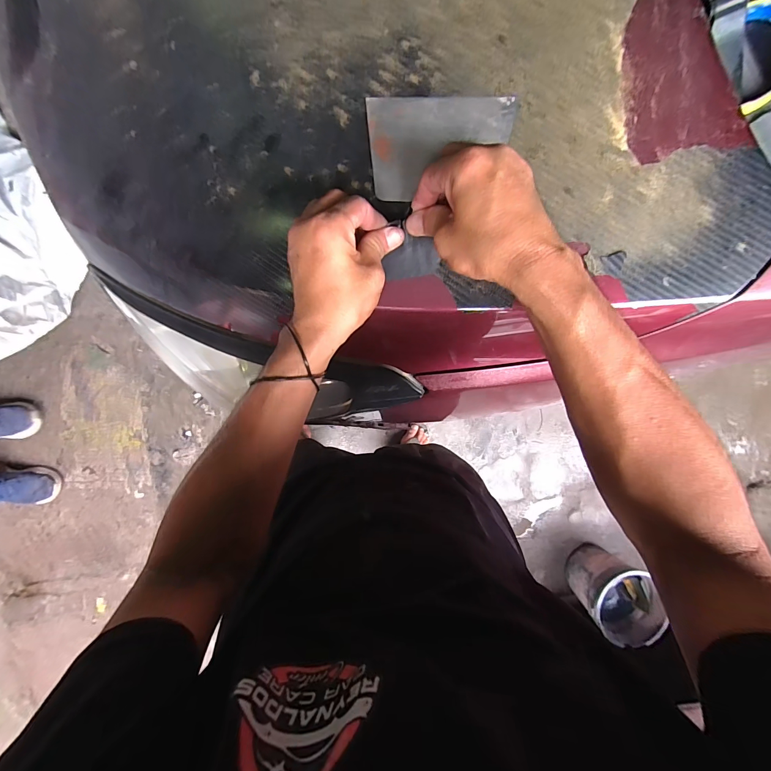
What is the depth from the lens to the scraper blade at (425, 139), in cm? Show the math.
Opposite edges: (365, 113), (517, 113)
Actual span parallel to the image plane ≈ 14.8 cm
Span in the image = 517 − 365 = 152 px
Focal length ≈ 350 px
Distance from the camera = focal length × actual span / span in the image = 350 × 14.8 / 152 = 34.1 cm
